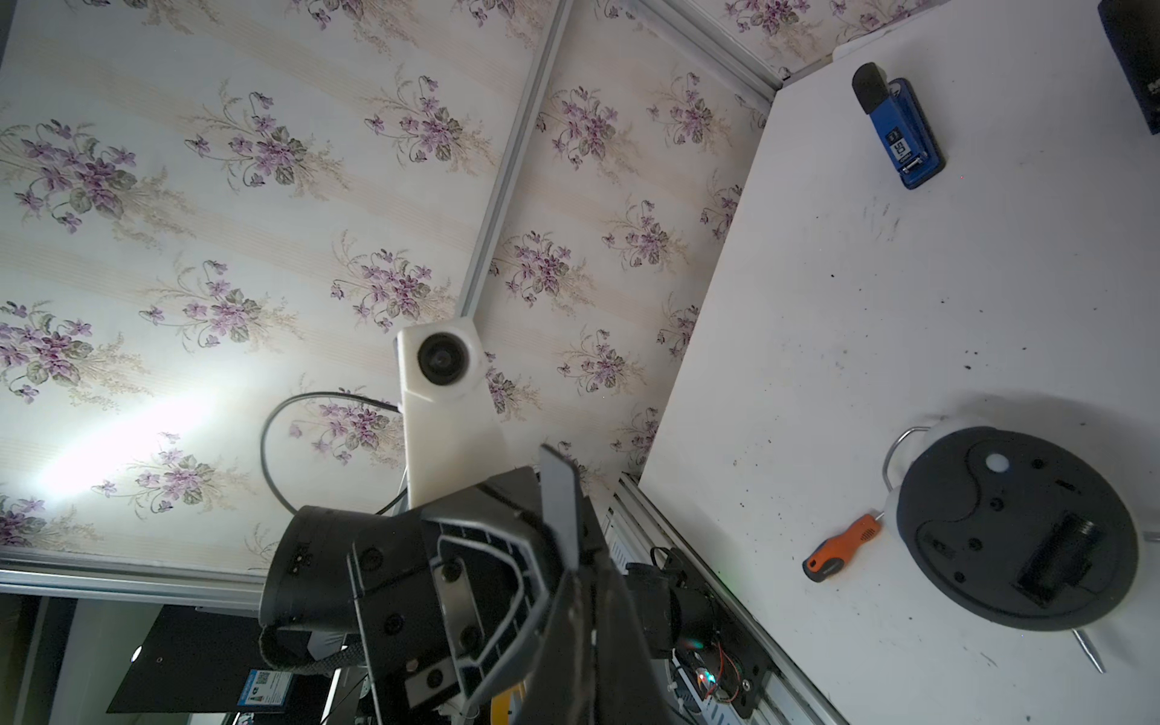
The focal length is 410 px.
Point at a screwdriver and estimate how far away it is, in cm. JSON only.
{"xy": [831, 554], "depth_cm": 38.9}
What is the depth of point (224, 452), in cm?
57.7
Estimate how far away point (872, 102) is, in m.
0.457
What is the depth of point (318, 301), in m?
0.589
